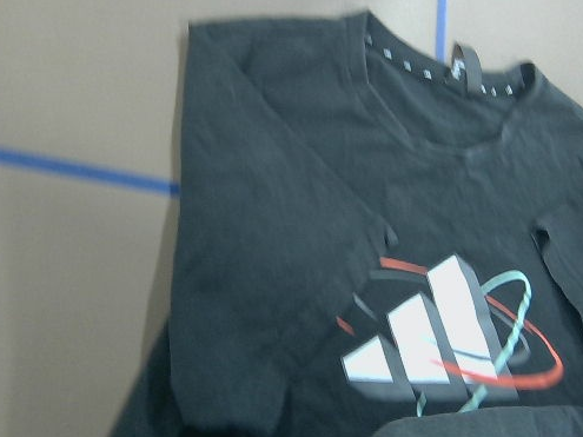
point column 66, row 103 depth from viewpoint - 0.365 metres
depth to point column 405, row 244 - 0.439 metres
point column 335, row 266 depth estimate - 0.410 metres
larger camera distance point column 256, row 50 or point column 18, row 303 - Point column 256, row 50
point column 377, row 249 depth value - 0.428 metres
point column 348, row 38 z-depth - 0.448 metres
